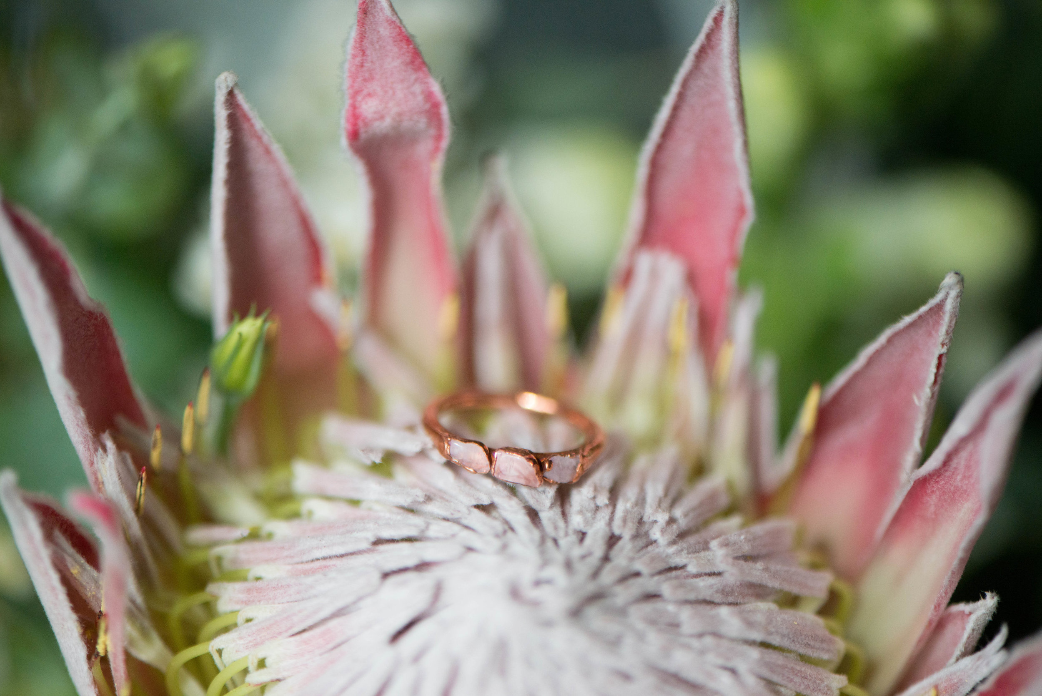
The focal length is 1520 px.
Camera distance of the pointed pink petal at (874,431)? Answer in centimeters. About 18.1 centimeters.
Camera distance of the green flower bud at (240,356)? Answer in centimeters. About 17.7 centimeters.
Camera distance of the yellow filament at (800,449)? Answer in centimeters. About 18.5 centimeters.
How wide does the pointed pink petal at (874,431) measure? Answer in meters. About 0.013 meters.
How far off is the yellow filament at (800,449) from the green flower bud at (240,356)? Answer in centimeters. About 6.8 centimeters.
